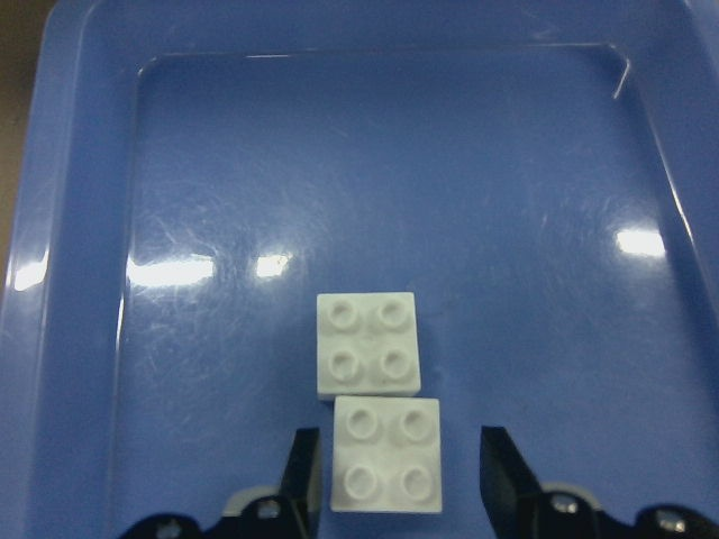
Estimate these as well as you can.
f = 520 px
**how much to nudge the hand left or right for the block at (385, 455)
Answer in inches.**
0.2 in to the left

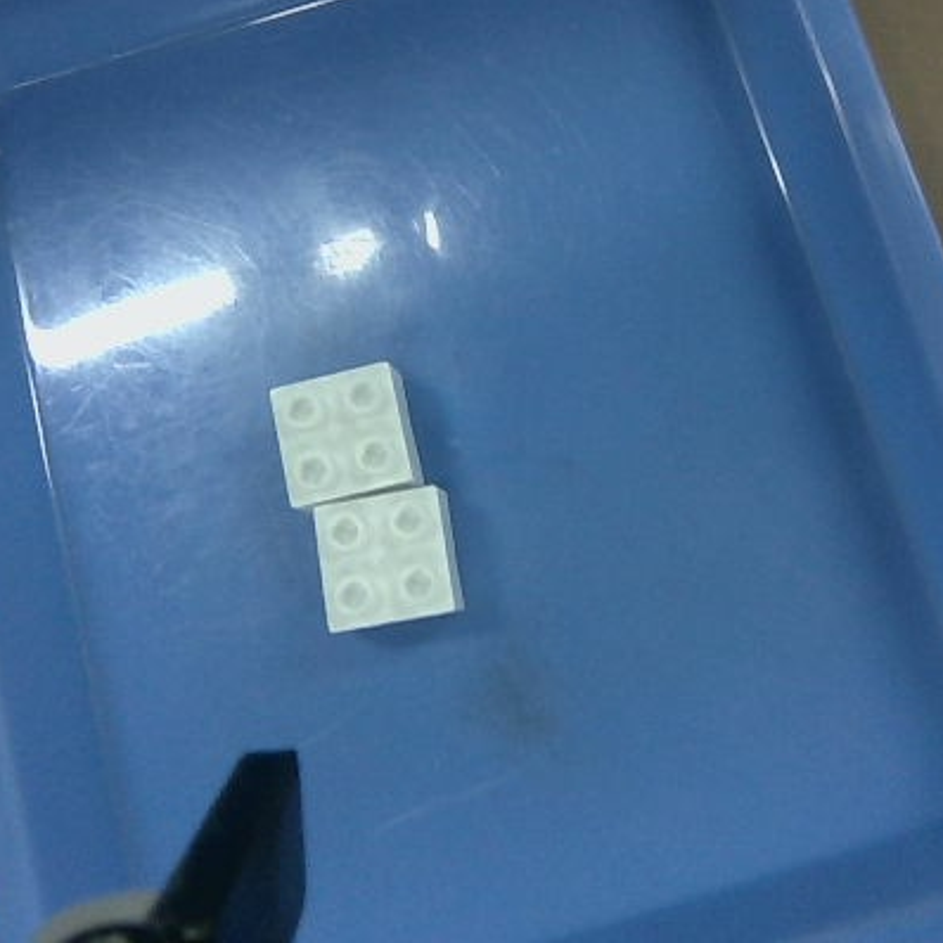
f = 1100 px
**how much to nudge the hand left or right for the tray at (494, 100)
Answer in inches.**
1.1 in to the left

